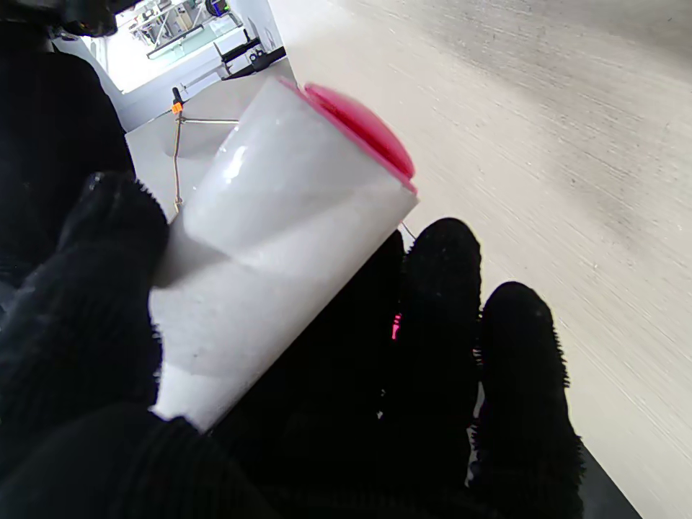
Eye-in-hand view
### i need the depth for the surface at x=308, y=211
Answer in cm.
8.7 centimetres.

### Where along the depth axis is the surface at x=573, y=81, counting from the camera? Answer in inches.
8.0 inches.

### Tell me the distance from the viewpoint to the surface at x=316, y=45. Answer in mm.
570 millimetres.

